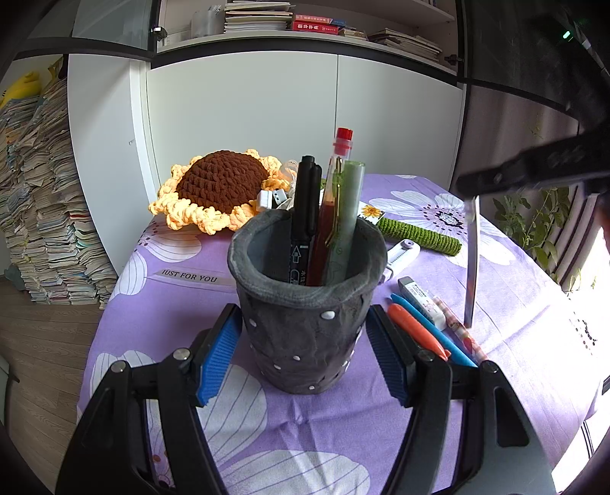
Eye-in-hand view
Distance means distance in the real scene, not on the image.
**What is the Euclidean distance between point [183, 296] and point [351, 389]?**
~16.7 cm

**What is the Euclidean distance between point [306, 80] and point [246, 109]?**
~17.9 cm

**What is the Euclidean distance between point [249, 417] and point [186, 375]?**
~8.2 cm

